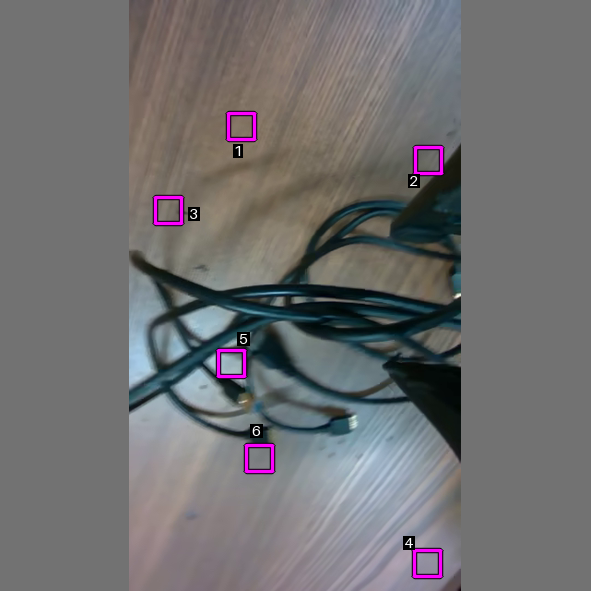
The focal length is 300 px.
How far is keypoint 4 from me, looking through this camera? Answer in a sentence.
I'd say 13.6 in.
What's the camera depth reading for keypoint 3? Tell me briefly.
Roughly 8.4 in.
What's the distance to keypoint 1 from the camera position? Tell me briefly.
Roughly 7.9 in.
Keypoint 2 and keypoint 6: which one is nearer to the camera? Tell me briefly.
Should be keypoint 2.
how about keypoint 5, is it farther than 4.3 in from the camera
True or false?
True.
